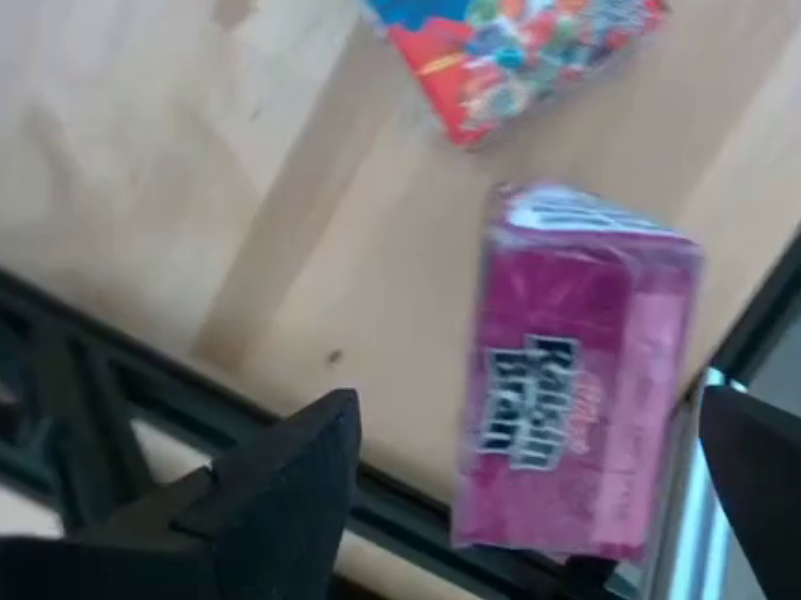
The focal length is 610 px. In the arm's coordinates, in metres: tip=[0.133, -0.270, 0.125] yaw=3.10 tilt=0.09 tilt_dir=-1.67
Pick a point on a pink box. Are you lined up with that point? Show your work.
Pink box: pixel (574, 390)
Spot straight below the gripper: (521, 387)
Offset right in the picture ~ 0.010 m
Offset up in the picture ~ -0.001 m
Picture right, in the arm's axes = (cos(yaw), sin(yaw)) = (cos(3.10), sin(3.10)) = (-0.999, 0.042)
Picture up, in the arm's axes = (-sin(yaw), cos(yaw)) = (-0.042, -0.999)
Move = offset right * picture right + offset up * picture up = 0.010 * (-0.999, 0.042) + (-0.001) * (-0.042, -0.999) = (-0.010, 0.001) m
Target = tip + move = (0.133, -0.270) + (-0.010, 0.001) = (0.123, -0.269) m
Distance to move = sqrt((-0.010)**2 + 0.001**2) = 0.010 m
Lined up (within 0.02 m)? 0.010 < 0.02, so yes
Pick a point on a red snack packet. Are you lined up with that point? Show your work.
Red snack packet: pixel (505, 28)
Spot straight below the gripper: (521, 387)
Offset right in the picture ~ 0.001 m
Offset up in the picture ~ 0.079 m
Picture right, in the arm's axes = (cos(yaw), sin(yaw)) = (cos(3.10), sin(3.10)) = (-0.999, 0.042)
Picture up, in the arm's axes = (-sin(yaw), cos(yaw)) = (-0.042, -0.999)
Move = offset right * picture right + offset up * picture up = 0.001 * (-0.999, 0.042) + 0.079 * (-0.042, -0.999) = (-0.004, -0.079) m
Target = tip + move = (0.133, -0.270) + (-0.004, -0.079) = (0.129, -0.349) m
Distance to move = sqrt((-0.004)**2 + (-0.079)**2) = 0.079 m
Lined up (within 0.02 m)? 0.079 >= 0.02, so no
